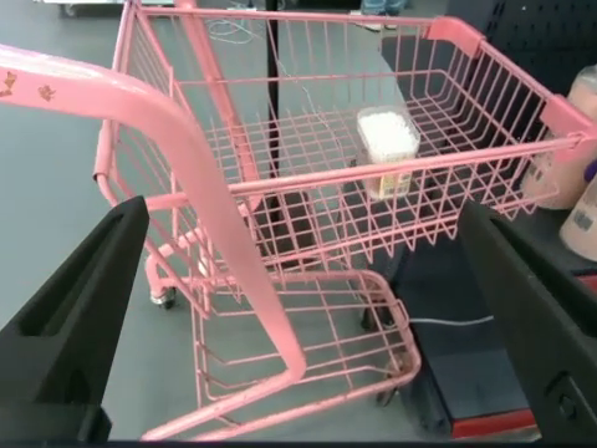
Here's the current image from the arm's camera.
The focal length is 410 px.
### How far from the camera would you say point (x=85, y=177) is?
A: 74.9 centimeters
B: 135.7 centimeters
B

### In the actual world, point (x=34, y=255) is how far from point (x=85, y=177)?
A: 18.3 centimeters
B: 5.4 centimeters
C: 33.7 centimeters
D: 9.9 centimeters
C

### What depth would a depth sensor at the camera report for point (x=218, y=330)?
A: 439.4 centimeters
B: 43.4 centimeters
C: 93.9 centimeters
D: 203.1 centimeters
C

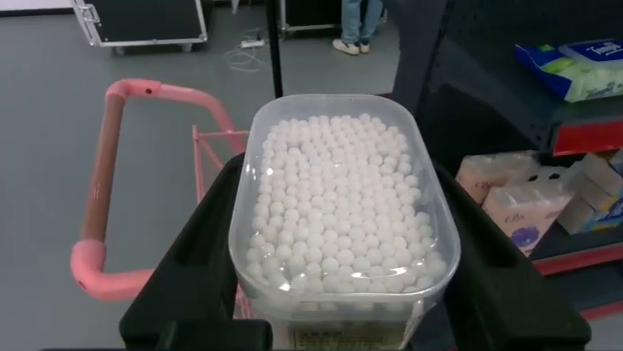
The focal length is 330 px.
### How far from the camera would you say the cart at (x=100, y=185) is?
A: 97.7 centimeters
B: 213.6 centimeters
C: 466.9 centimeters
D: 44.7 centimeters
D

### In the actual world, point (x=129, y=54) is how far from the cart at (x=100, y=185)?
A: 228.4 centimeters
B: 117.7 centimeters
A

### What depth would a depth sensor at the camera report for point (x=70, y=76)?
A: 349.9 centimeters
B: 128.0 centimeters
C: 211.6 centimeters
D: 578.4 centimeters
C

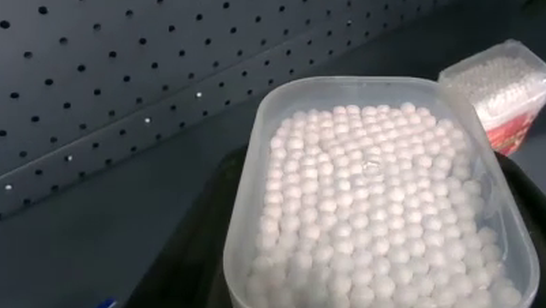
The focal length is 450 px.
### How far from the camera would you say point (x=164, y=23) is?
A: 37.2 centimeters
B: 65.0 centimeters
A

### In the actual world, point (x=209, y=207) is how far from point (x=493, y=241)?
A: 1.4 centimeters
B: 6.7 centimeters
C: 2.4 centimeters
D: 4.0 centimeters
B

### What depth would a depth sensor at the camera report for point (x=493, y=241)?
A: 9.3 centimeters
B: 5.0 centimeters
A

